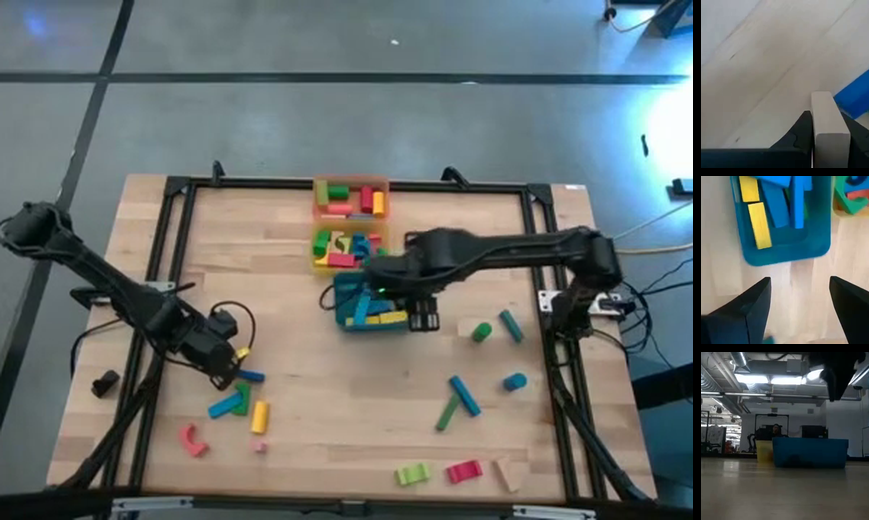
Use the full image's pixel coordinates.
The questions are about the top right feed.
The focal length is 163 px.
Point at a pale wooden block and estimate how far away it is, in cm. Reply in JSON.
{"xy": [829, 122], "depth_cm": 7.7}
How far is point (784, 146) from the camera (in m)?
0.062
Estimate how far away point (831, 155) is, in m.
0.070
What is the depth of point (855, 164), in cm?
6.6
